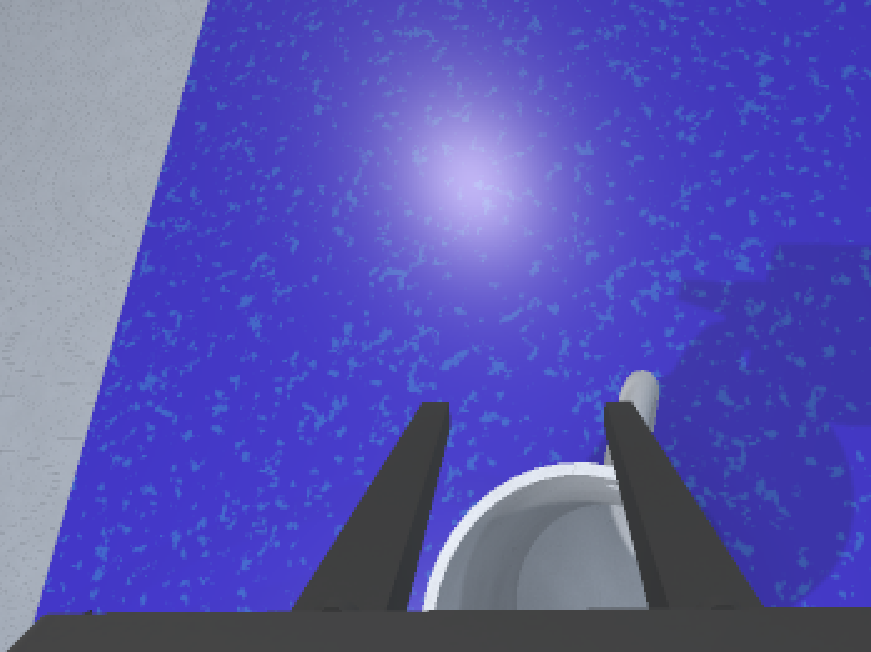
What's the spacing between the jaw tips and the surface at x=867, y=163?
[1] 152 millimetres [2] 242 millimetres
[2] 242 millimetres
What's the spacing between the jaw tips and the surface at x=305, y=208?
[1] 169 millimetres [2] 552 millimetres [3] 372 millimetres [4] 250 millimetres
[4] 250 millimetres
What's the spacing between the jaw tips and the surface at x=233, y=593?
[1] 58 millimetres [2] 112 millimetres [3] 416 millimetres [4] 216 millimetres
[4] 216 millimetres
